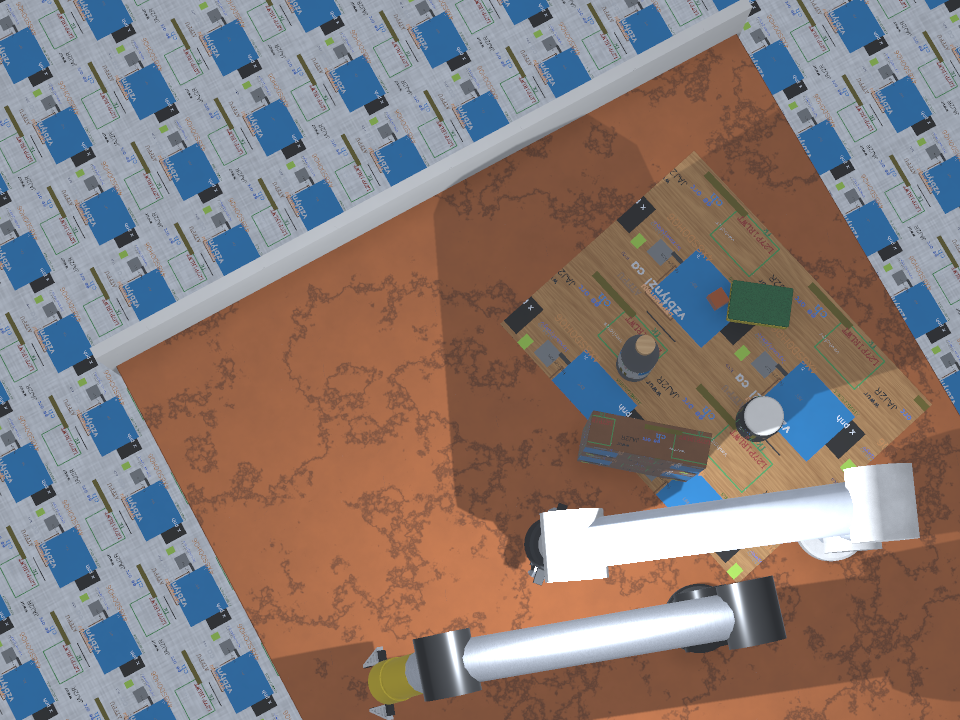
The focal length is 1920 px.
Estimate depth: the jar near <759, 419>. Roughly 3.10 metres
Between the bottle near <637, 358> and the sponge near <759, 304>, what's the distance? Roughly 0.28 metres
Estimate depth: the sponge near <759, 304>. Roughly 3.20 metres
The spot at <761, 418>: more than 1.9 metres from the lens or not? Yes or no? Yes
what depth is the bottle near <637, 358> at Roughly 3.04 metres
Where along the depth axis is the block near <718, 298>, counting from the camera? Roughly 3.20 metres
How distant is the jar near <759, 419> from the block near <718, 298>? Roughly 0.23 metres
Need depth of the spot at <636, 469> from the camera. Roughly 3.13 metres
